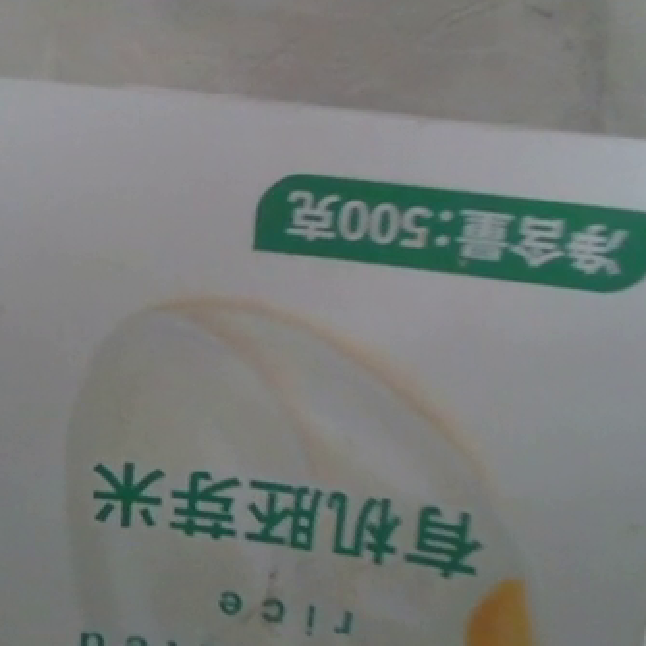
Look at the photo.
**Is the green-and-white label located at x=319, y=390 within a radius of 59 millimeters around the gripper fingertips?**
Yes

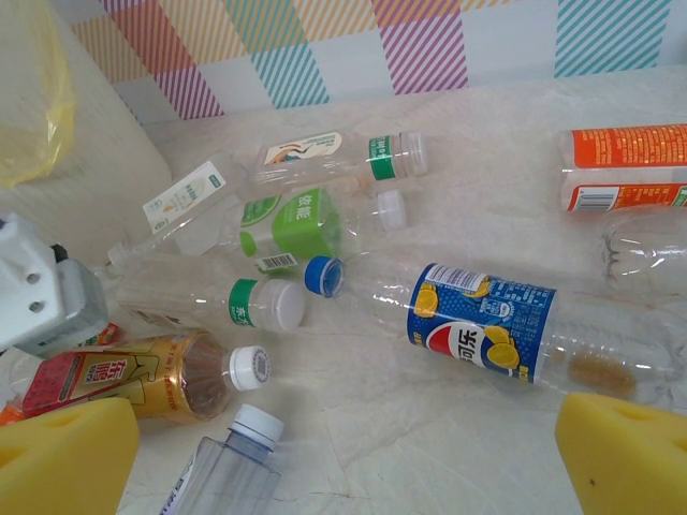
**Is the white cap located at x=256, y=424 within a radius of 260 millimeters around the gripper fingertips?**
Yes

